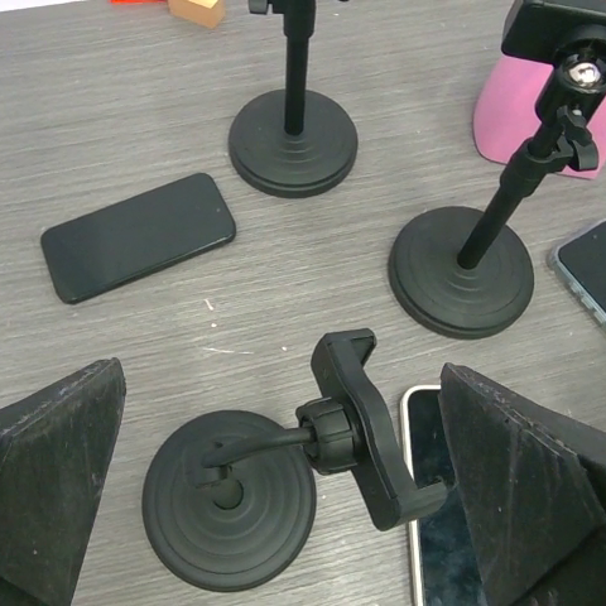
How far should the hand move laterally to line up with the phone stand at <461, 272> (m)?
0.135 right
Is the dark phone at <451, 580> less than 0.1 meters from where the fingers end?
No.
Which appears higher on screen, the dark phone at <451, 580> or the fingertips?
The fingertips.
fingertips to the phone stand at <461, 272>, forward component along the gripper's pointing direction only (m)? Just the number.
0.203
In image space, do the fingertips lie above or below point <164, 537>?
Above.
